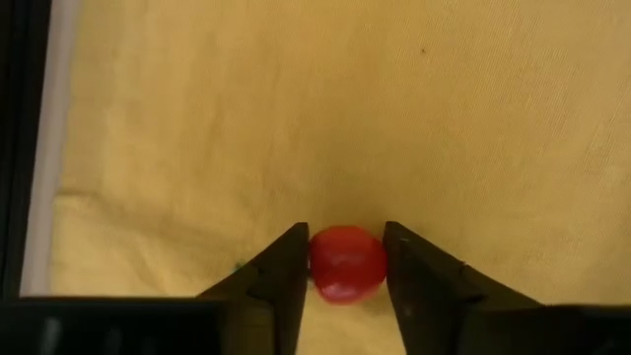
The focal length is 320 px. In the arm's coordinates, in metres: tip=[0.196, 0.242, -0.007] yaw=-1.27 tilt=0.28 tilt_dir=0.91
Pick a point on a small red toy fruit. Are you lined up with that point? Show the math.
Small red toy fruit: at (346, 263)
Going straight down, the gripper lands at: (347, 237)
Offset right in the image ≈ 0.000 m
Offset up in the image ≈ -0.004 m
Image right, in the arm's axes = (cos(yaw), sin(yaw)) = (cos(-1.27), sin(-1.27)) = (0.296, -0.955)
Image up, in the arm's axes = (-sin(yaw), cos(yaw)) = (0.955, 0.296)
Move = offset right × image right + offset up × image up = 0.000 × (0.296, -0.955) + (-0.004) × (0.955, 0.296) = (-0.004, -0.001) m
Goal = tip + move = (0.196, 0.242) + (-0.004, -0.001) = (0.192, 0.241) m
Length of the move = √((-0.004)² + (-0.001)²) = 0.004 m
Lined up (within 0.02 m)? 0.004 < 0.02, so yes
